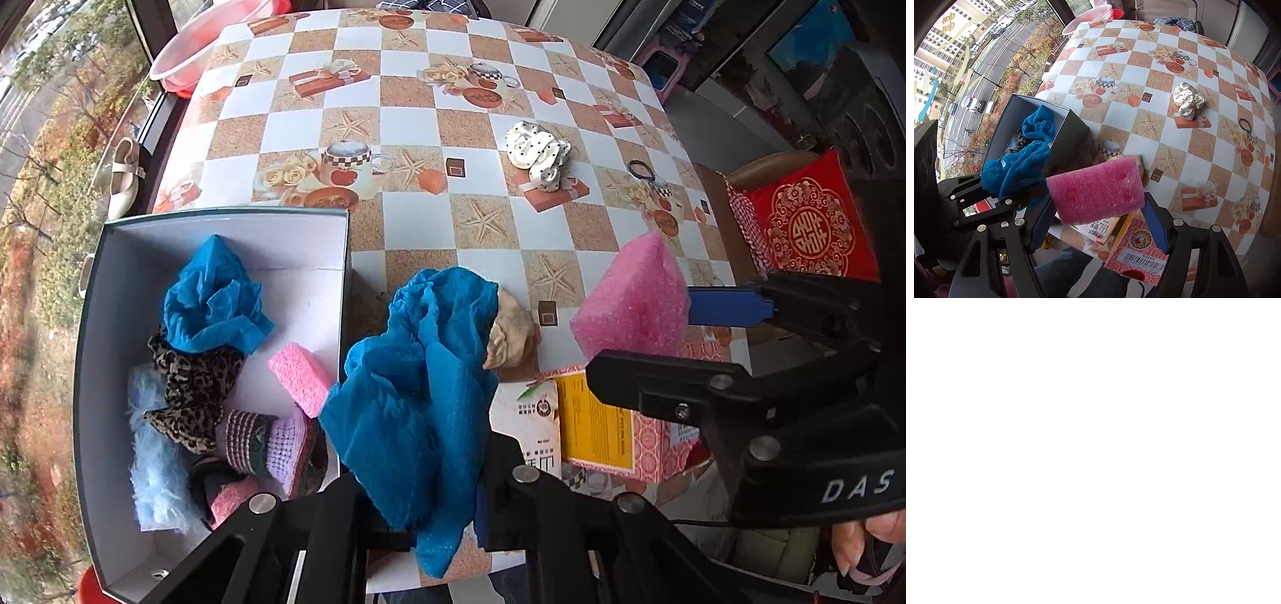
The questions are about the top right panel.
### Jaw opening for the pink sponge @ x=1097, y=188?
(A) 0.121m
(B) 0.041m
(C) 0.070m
(B)

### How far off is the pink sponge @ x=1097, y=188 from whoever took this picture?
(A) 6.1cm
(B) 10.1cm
(B)

